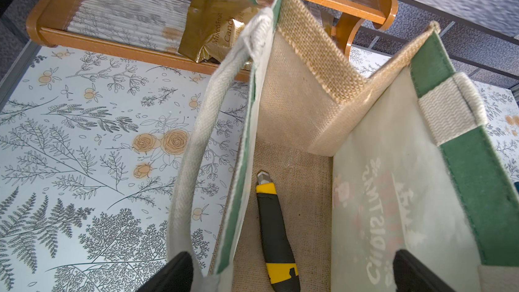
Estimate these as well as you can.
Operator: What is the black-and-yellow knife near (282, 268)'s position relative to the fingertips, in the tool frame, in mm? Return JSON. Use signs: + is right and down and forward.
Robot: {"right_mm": -11, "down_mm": 169, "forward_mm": 107}
